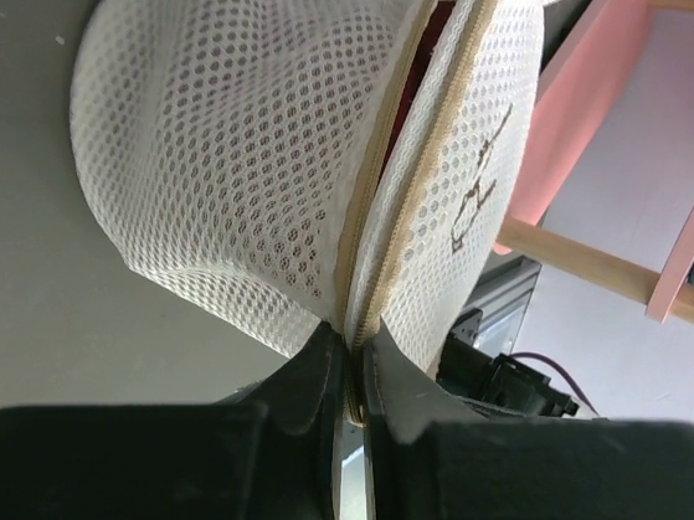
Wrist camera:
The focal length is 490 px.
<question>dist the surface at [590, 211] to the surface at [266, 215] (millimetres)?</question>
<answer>689 millimetres.</answer>
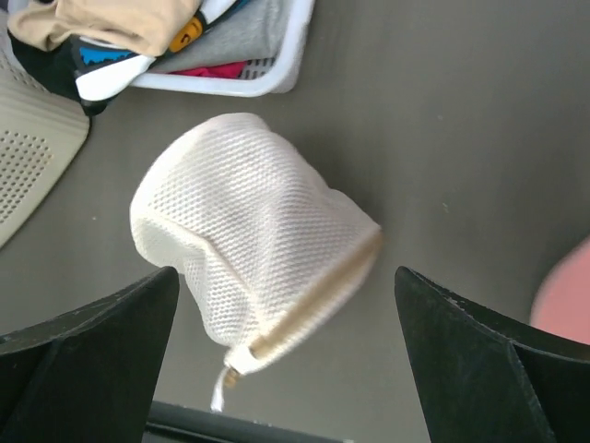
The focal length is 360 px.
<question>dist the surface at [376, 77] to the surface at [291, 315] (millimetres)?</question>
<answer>259 millimetres.</answer>
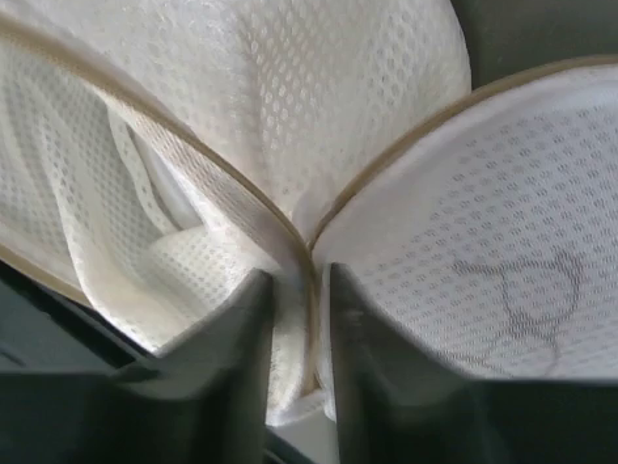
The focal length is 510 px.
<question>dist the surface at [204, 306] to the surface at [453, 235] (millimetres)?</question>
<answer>90 millimetres.</answer>
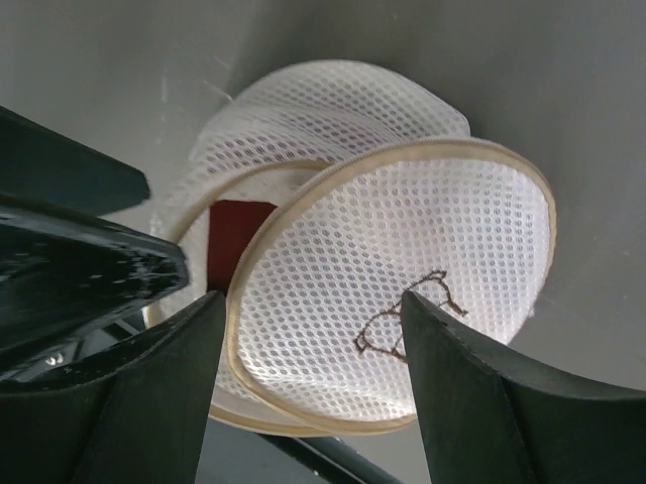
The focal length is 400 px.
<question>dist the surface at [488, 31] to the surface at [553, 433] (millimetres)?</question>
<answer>212 millimetres.</answer>
